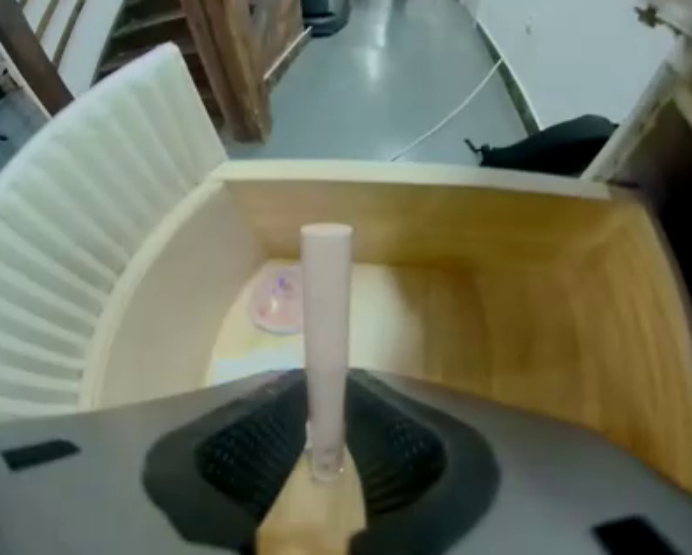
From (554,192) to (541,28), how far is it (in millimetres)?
1532

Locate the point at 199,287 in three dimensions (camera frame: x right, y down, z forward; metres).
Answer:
(-0.100, 0.009, 0.168)

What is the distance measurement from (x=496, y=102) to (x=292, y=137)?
44.27 inches

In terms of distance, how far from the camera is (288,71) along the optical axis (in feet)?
4.222

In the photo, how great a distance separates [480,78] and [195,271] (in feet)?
6.176

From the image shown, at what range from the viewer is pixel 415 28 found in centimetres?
159.2

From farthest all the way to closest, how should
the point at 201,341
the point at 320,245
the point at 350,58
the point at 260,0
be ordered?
1. the point at 350,58
2. the point at 260,0
3. the point at 201,341
4. the point at 320,245

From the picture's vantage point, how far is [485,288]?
208 mm

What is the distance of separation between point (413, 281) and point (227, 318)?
0.157m

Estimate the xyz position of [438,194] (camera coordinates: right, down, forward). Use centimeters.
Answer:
(4.9, -4.3, 13.2)

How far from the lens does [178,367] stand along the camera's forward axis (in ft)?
0.533

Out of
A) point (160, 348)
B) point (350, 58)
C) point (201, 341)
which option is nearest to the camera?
point (160, 348)

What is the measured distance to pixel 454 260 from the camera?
7.86 inches

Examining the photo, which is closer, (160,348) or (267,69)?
(160,348)

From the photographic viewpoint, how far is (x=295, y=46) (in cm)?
129.1

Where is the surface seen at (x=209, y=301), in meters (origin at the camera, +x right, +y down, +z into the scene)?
(-0.100, 0.020, 0.184)

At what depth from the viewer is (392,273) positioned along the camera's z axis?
0.220 m

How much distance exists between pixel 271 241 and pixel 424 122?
47.18 inches

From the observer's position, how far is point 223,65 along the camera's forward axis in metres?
0.680

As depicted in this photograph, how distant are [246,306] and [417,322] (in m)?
0.139

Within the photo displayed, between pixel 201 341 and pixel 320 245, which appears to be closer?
pixel 320 245

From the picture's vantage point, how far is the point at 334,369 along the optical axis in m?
0.105

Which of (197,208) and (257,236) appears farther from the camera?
(257,236)
